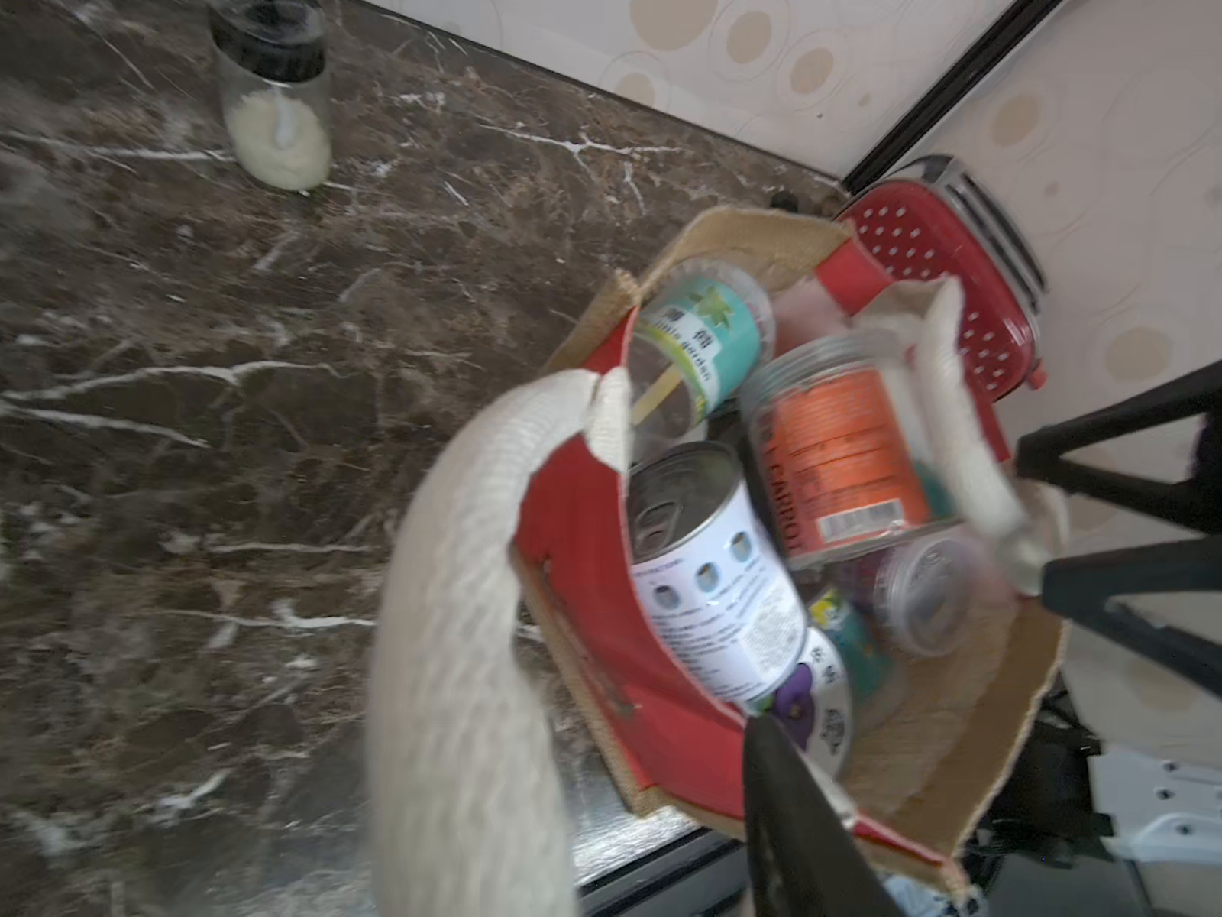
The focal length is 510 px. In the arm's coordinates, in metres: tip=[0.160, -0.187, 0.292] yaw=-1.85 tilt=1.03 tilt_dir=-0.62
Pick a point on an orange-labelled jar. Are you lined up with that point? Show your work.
Orange-labelled jar: at (840, 445)
Spot straight below the gripper: (427, 740)
Offset right in the image ~ 0.115 m
Offset up in the image ~ 0.105 m
Image right, in the arm's axes = (cos(yaw), sin(yaw)) = (cos(-1.85), sin(-1.85)) = (-0.276, -0.961)
Image up, in the arm's axes = (-sin(yaw), cos(yaw)) = (0.961, -0.276)
Move = offset right * image right + offset up * image up = 0.115 * (-0.276, -0.961) + 0.105 * (0.961, -0.276) = (0.069, -0.139) m
New position = tip + move = (0.160, -0.187) + (0.069, -0.139) = (0.229, -0.326) m
Distance to move = sqrt(0.069**2 + (-0.139)**2) = 0.155 m
Lined up (within 0.02 m)? 0.155 >= 0.02, so no
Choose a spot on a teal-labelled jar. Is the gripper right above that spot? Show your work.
Teal-labelled jar: at (700, 333)
Spot straight below the gripper: (427, 740)
Offset right in the image ~ 0.054 m
Offset up in the image ~ 0.148 m
Image right, in the arm's axes = (cos(yaw), sin(yaw)) = (cos(-1.85), sin(-1.85)) = (-0.276, -0.961)
Image up, in the arm's axes = (-sin(yaw), cos(yaw)) = (0.961, -0.276)
Move = offset right * image right + offset up * image up = 0.054 * (-0.276, -0.961) + 0.148 * (0.961, -0.276) = (0.127, -0.093) m
New position = tip + move = (0.160, -0.187) + (0.127, -0.093) = (0.287, -0.280) m
Distance to move = sqrt(0.127**2 + (-0.093)**2) = 0.157 m
Lined up (within 0.02 m)? 0.157 >= 0.02, so no
